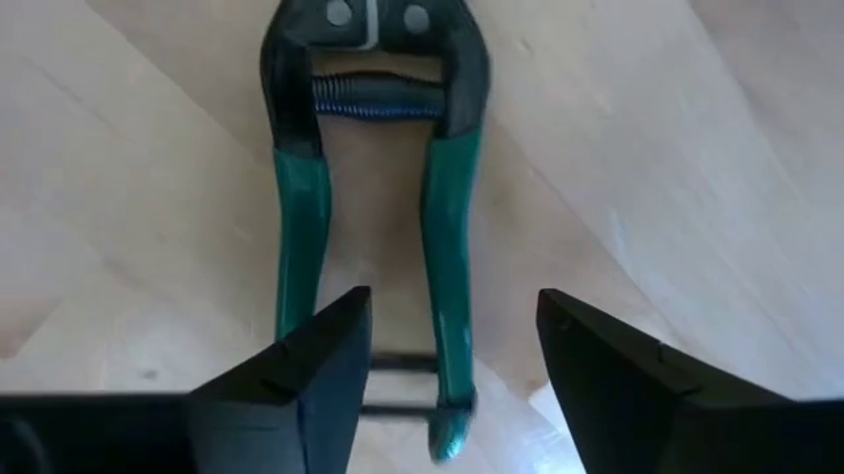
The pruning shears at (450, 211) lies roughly 2.6cm from the fingertips.
